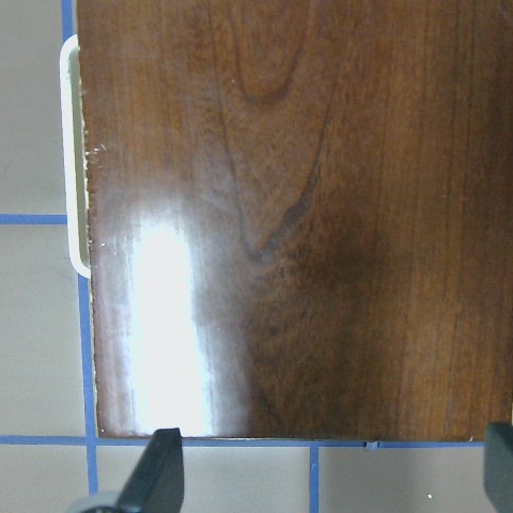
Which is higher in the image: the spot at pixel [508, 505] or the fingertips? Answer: In the image, the fingertips appear higher than the spot at pixel [508, 505].
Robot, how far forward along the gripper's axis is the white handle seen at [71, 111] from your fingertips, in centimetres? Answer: Close to 21.8 centimetres.
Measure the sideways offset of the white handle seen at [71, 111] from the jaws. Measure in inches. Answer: About 6.9 inches to the left, I think.
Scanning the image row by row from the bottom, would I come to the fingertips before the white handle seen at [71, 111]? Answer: Yes.
